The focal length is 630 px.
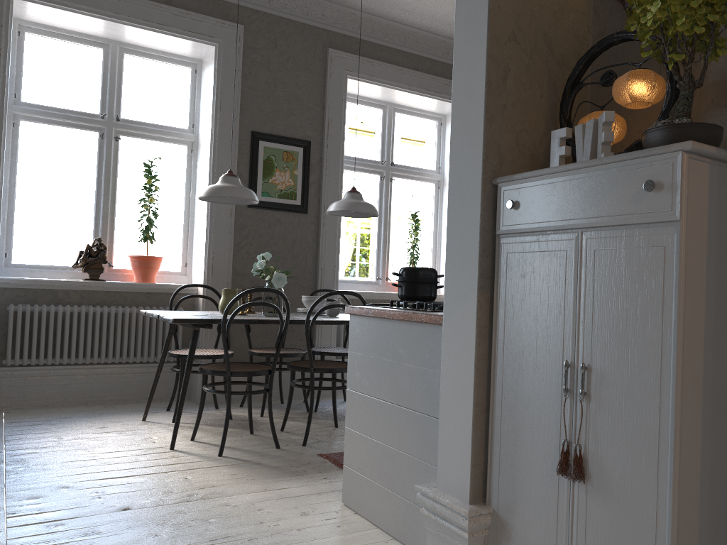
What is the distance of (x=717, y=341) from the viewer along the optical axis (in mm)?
1471

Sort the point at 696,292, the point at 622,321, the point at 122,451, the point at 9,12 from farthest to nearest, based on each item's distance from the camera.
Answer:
the point at 9,12
the point at 122,451
the point at 622,321
the point at 696,292

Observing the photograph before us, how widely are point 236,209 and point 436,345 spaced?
320 centimetres

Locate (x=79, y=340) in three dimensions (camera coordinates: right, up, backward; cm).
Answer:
(-226, -50, -456)

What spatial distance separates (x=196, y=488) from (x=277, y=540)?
712 millimetres

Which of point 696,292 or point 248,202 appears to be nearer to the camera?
point 696,292

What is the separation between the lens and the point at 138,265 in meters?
4.76

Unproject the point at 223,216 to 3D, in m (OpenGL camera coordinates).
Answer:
(-1.30, 0.44, -4.90)

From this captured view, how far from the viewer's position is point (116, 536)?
2268mm

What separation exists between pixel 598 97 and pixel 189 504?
2250mm

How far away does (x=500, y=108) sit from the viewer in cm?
197

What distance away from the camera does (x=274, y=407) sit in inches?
187

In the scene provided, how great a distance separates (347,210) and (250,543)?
2.47m

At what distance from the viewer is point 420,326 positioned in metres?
2.27

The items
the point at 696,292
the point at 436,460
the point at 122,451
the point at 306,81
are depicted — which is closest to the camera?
the point at 696,292

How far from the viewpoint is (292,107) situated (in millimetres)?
5235

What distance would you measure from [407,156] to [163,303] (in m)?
6.43

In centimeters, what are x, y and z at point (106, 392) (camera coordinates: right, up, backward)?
(-211, -89, -466)

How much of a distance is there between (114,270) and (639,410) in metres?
4.37

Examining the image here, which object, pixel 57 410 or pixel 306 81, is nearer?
pixel 57 410

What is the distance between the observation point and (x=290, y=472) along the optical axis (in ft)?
10.3

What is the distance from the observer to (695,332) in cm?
143

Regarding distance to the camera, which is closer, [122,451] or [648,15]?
[648,15]
